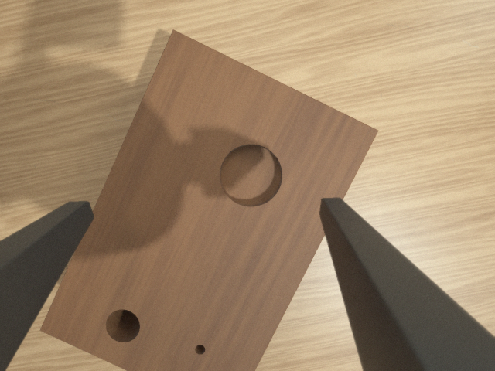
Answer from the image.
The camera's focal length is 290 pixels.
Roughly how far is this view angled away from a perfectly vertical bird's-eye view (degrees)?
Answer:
5
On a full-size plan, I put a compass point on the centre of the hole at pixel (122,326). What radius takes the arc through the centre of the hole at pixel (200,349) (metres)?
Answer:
0.04
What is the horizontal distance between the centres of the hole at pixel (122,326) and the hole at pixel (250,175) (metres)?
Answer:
0.11
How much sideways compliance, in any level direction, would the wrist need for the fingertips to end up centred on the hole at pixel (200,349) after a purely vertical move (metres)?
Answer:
0.09
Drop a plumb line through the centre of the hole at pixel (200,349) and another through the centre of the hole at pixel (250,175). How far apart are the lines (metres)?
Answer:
0.10
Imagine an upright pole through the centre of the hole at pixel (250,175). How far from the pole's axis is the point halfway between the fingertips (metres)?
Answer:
0.02
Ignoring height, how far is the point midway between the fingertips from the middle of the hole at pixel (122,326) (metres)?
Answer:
0.09
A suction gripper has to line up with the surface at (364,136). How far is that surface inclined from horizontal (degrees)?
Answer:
0
